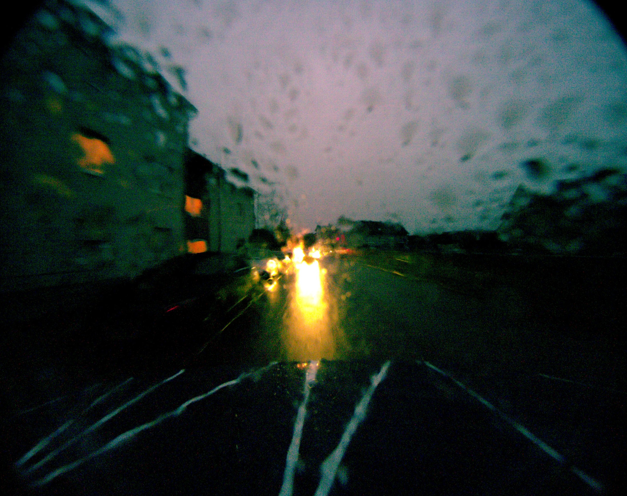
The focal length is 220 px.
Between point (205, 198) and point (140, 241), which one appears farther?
point (205, 198)

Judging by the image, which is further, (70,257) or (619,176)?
(619,176)

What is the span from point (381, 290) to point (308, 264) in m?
15.2

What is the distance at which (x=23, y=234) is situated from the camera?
5.32m

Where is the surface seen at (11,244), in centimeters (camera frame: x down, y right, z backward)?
(-13, -707, -514)

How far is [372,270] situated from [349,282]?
5612mm

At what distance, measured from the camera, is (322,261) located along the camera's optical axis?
27390mm

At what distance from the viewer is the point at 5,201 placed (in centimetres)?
503

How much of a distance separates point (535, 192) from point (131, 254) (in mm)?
44950

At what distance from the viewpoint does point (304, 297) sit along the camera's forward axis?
775 cm

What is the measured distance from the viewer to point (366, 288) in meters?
9.11

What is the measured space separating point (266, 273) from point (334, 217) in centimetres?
2903

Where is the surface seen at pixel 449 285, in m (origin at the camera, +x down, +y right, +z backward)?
(1.34, 5.20, -8.48)

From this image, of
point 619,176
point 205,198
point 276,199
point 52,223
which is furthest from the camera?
point 619,176

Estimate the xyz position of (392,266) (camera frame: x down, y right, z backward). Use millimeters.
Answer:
(1062, 5265, -14971)

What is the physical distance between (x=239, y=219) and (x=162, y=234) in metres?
9.94

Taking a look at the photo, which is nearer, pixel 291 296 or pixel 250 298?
pixel 250 298

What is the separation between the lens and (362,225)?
75960mm

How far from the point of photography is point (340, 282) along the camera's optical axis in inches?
421

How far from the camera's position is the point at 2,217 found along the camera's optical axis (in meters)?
4.98

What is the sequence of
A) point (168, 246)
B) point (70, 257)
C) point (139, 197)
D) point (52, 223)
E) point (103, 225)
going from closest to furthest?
point (52, 223), point (70, 257), point (103, 225), point (139, 197), point (168, 246)

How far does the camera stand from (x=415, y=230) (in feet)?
128

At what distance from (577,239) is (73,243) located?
45.1 meters
